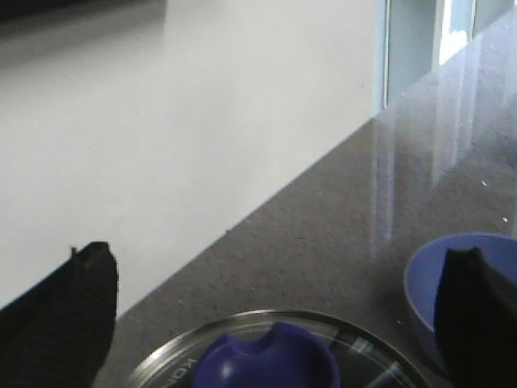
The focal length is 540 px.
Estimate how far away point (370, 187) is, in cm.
67.6
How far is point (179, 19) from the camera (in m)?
0.489
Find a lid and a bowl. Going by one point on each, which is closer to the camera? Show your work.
Lid: pixel (380, 383), depth ~ 29.6 cm
Bowl: pixel (279, 374), depth ~ 23.5 cm
Comparison: 23.5 < 29.6
Answer: bowl
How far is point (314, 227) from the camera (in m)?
0.610
